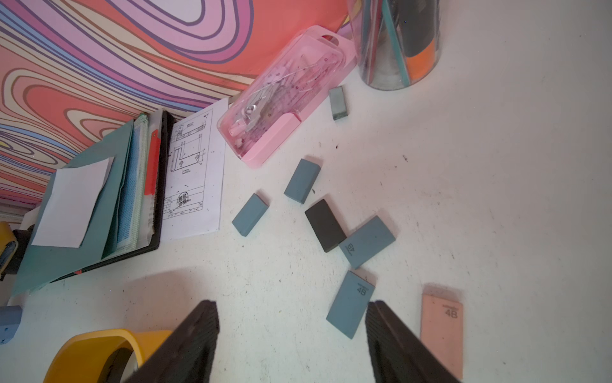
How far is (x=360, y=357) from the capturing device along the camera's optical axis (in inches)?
7.13

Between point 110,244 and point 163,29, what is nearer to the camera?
point 163,29

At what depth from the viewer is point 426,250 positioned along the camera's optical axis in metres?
0.19

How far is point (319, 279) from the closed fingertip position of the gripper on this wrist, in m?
0.13

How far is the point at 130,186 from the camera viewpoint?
1.165 feet

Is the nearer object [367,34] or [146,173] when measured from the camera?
[367,34]

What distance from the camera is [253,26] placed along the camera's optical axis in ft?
0.99

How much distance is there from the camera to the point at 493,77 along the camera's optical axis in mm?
209

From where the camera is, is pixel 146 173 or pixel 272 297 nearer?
pixel 272 297

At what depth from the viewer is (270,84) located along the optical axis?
0.31m

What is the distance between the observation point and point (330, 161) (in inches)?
9.93

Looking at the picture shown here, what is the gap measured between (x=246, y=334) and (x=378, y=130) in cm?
25.2

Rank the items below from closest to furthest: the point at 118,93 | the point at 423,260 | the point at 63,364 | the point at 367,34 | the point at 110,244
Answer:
the point at 423,260 → the point at 367,34 → the point at 63,364 → the point at 110,244 → the point at 118,93

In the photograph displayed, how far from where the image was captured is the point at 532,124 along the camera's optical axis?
0.18 metres

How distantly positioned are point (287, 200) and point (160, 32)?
0.917ft

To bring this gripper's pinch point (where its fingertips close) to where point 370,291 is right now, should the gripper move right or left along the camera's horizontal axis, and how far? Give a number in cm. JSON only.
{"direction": "right", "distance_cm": 6.5}

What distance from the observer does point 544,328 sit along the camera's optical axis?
0.15m

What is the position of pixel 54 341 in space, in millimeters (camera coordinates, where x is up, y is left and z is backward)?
(-234, 401, -354)

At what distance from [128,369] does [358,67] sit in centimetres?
43.5

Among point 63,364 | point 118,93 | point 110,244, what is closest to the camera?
point 63,364

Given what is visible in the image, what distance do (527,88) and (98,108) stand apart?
1.931 ft

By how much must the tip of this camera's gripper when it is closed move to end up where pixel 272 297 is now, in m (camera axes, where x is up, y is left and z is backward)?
(-0.055, 0.026, -0.133)

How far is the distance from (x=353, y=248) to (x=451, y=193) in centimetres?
9.9

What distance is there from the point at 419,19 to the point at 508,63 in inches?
4.05

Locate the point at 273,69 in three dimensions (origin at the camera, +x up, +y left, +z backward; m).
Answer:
(0.168, 0.034, -0.317)

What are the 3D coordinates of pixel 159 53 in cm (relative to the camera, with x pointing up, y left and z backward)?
(18.9, 20.0, -31.5)

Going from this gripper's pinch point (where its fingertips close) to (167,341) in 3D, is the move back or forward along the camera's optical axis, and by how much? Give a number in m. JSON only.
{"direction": "back", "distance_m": 0.024}
